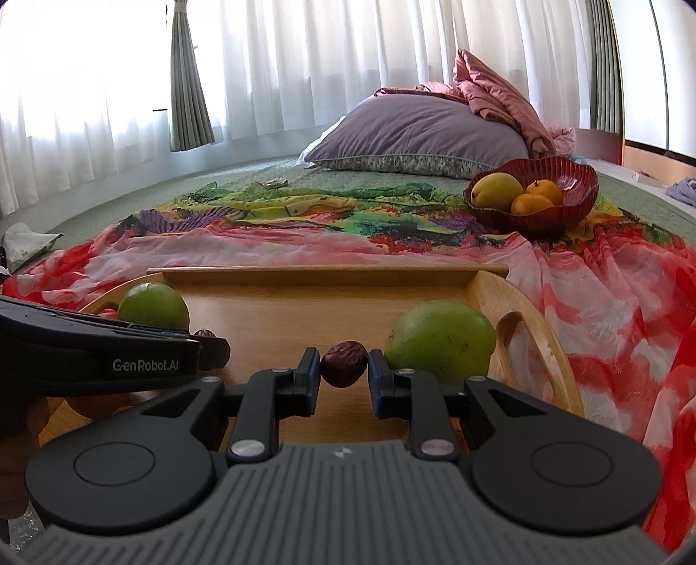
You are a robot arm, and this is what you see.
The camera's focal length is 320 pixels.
[INFO] the point at 243,377 distance to camera: 19 cm.
[INFO] distance from the point at 547,42 to the point at 293,111: 134 cm.
[INFO] depth of the point at 487,61: 118 cm.
[INFO] depth of the point at 293,111: 148 cm.
[INFO] Distance (the point at 243,377, the point at 136,86): 170 cm.
[INFO] the point at 136,86 depth value: 115 cm.
[INFO] range to the point at 390,502: 4 cm.
[INFO] more distant: the point at 175,240 or the point at 547,42: The point at 547,42.
